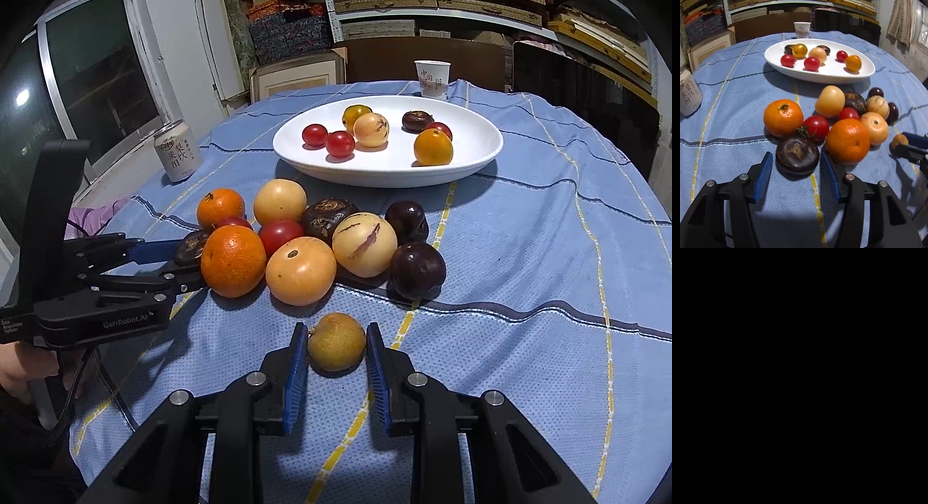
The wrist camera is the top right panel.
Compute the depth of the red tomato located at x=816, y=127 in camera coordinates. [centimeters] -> 12.0 centimeters.
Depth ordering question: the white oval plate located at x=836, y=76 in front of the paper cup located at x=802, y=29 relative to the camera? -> Yes.
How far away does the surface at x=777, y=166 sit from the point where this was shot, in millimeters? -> Depth: 118 millimeters.
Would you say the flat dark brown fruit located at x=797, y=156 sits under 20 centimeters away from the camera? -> Yes.
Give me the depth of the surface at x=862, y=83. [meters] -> Maybe 0.219 meters.
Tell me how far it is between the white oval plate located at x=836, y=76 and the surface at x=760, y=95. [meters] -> Roughly 0.124 meters.
